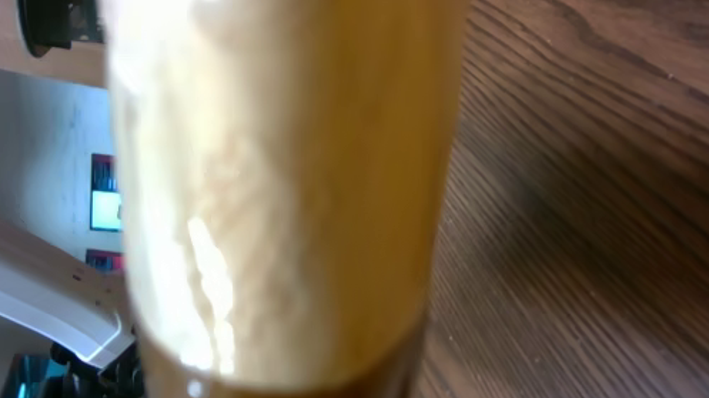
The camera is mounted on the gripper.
Along the camera's viewing axis, the spot at (655, 164) is 154 millimetres out.
Seen from the camera, of the spot at (462, 177) and the spot at (57, 154) the further one is the spot at (57, 154).
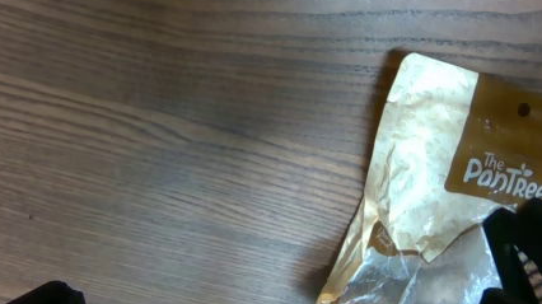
Along the camera's viewing axis, the spot at (31, 5) is 230 millimetres out.
Seen from the camera, of the spot at (386, 269) and the spot at (521, 215) the further one is the spot at (386, 269).
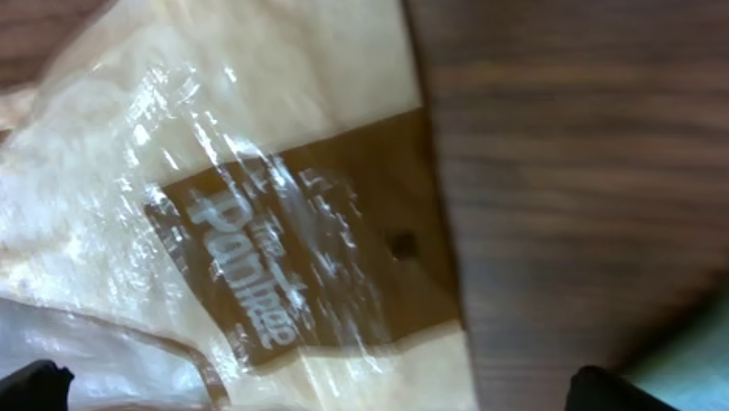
Along the camera's viewing axis, the spot at (311, 276) is 128 millimetres out.
Seen from the camera, of the spot at (395, 375) and the spot at (684, 214) the further one is the spot at (395, 375).
